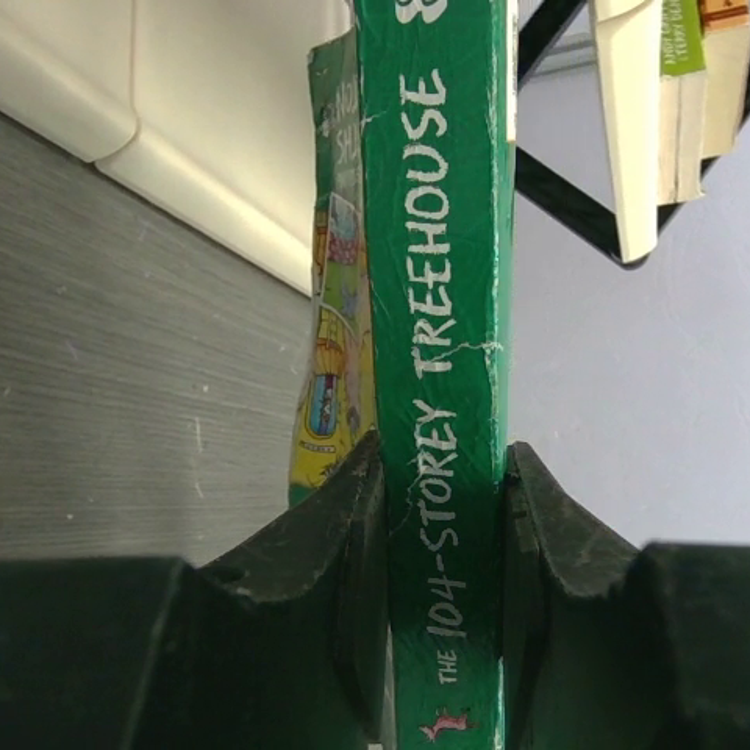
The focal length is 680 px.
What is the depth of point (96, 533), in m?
0.258
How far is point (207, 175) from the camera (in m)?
0.312
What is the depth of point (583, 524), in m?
0.096
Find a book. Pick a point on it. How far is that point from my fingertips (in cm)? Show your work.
Where the fingertips would meet: at (443, 460), depth ~ 14.9 cm
Book: at (433, 42), depth ~ 9.4 cm
Forward = object depth - fingertip depth = 9.4 - 14.9 = -5.5 cm
Right of the fingertips ~ 0.0 cm
Down from the fingertips ~ -6.5 cm
Distance = sqrt(forward**2 + right**2 + down**2) = sqrt((-5.5)**2 + 0.0**2 + (-6.5)**2) = 8.5 cm
